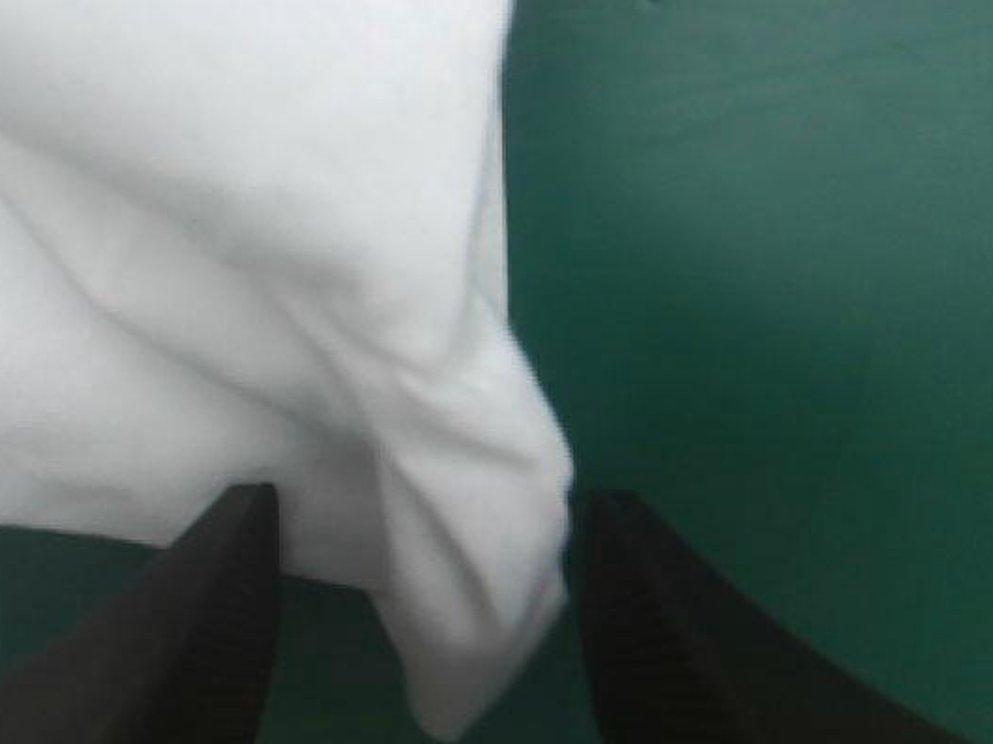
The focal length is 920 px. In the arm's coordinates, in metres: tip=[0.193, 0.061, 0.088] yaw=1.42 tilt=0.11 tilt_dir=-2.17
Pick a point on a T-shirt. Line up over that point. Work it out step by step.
T-shirt: pixel (469, 617)
Spot straight below the gripper: (429, 554)
Offset right in the picture ≈ 0.005 m
Offset up in the picture ≈ -0.002 m
Picture right, in the arm's axes = (cos(yaw), sin(yaw)) = (cos(1.42), sin(1.42)) = (0.150, 0.989)
Picture up, in the arm's axes = (-sin(yaw), cos(yaw)) = (-0.989, 0.150)
Move = offset right × picture right + offset up × picture up = 0.005 × (0.150, 0.989) + (-0.002) × (-0.989, 0.150) = (0.003, 0.005) m
Goal = tip + move = (0.193, 0.061) + (0.003, 0.005) = (0.196, 0.066) m
Distance to move = √(0.003² + 0.005²) = 0.006 m
Lined up before moving (within 0.02 m)? 0.006 < 0.02, so yes
